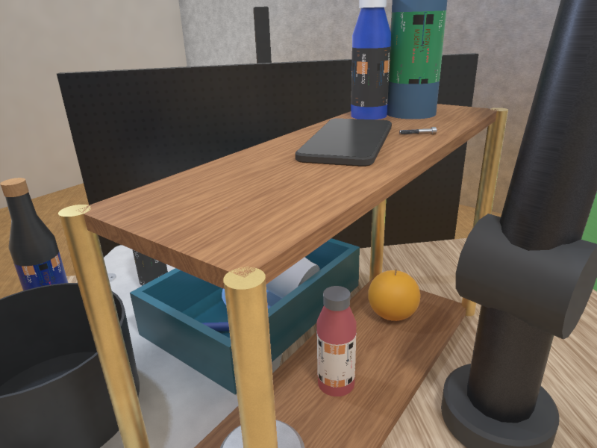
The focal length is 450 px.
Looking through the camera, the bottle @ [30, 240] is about 63.3 centimetres away.
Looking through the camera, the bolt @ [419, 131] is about 46.4 centimetres away.
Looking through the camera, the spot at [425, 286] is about 77.0 centimetres away.
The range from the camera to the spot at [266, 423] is 25.9 centimetres.
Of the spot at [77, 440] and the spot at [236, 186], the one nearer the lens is the spot at [236, 186].
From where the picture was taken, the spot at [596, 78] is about 35.8 centimetres away.
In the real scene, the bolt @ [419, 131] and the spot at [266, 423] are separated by 32.4 centimetres, point to point.
